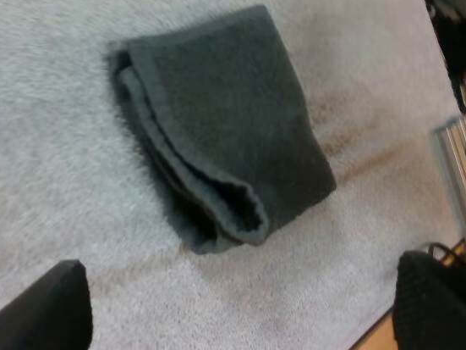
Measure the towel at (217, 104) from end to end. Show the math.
True span ≈ 15.7 cm
Edge pixels: (191, 29), (265, 238)
Apparent span = √((265 - 191)² + (238 - 29)²) = 222 px
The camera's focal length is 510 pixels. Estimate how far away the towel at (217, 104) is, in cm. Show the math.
Depth = focal length · true span / apparent span = 510 · 15.7 / 222 = 36.1 cm
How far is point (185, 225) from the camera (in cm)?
34.1
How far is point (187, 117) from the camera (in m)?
0.339
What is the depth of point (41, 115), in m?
0.295
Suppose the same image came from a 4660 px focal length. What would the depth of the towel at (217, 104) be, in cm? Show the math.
Depth = focal length · true span / apparent span = 4660 · 15.7 / 222 = 329.6 cm
